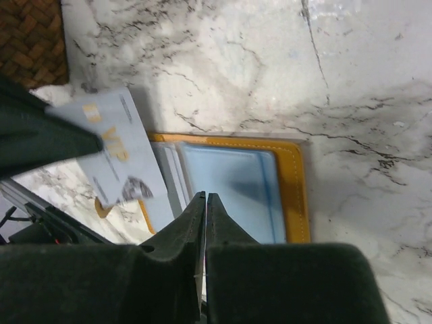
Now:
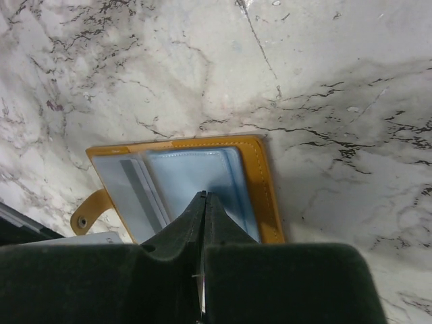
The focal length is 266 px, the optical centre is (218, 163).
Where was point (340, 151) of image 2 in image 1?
[379, 161]
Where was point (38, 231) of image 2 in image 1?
[44, 209]
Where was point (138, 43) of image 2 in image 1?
[191, 39]
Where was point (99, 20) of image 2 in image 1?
[155, 13]
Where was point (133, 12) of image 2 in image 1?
[192, 9]
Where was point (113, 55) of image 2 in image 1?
[163, 47]
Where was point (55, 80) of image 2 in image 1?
[94, 64]
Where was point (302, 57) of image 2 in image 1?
[357, 70]
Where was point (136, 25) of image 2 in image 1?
[193, 21]
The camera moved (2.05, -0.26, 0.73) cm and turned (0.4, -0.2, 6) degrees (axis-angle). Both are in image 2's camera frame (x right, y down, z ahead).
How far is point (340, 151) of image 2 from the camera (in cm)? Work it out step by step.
Match in image 1: (379, 161)
Lens distortion: small
Corrected for the turn = (379, 161) rotated by (-0.4, 0.2, -6) degrees = (379, 146)
Disparity in x = 379 - 340 = 39 px
Pixels from centre = 379 - 218 = 161 px
Depth = (focal length * move right - pixels from centre * move ahead) / disparity = (266 * 2.05 - 161 * 0.73) / 39 = (545.3 - 117.53) / 39 = 427.77 / 39 = 11.0 cm
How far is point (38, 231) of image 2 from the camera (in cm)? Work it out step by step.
Match in image 1: (44, 209)
Lens distortion: small
Corrected for the turn = (44, 209) rotated by (-0.4, 0.2, -6) degrees = (51, 229)
Disparity in x = 51 - 38 = 13 px
Pixels from centre = 51 - 218 = -167 px
Depth = (focal length * move right - pixels from centre * move ahead) / disparity = (266 * 2.05 - (-167) * 0.73) / 13 = (545.3 - (-121.91)) / 13 = 667.21 / 13 = 51.3 cm
